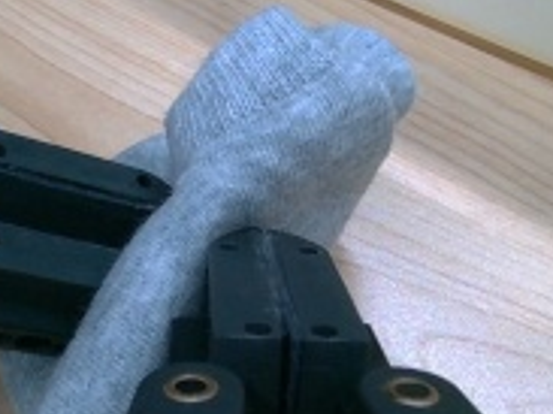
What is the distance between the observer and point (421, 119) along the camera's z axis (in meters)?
0.171

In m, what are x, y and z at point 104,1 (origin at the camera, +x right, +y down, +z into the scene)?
(-0.053, -0.063, 0.202)

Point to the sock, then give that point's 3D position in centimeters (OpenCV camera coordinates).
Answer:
(279,128), at (0.0, -1.0, 8.8)

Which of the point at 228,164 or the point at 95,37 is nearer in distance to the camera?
the point at 228,164

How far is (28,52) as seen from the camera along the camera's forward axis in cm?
18.9

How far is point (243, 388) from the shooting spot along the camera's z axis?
0.214 ft

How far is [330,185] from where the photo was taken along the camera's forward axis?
9.6cm

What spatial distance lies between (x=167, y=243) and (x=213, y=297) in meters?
0.012

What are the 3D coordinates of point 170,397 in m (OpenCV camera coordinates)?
(-0.011, 0.019, 0.063)

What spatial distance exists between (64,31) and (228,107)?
12.4 centimetres

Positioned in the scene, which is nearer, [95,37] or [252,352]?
[252,352]

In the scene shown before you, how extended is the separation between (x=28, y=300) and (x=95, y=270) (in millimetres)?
11

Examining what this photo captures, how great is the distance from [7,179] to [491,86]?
12.5cm

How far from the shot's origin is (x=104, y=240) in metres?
0.118

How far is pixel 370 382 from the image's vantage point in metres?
0.069

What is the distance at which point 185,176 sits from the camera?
94 mm

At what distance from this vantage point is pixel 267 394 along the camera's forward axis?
0.236 ft

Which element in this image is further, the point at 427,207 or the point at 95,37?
the point at 95,37
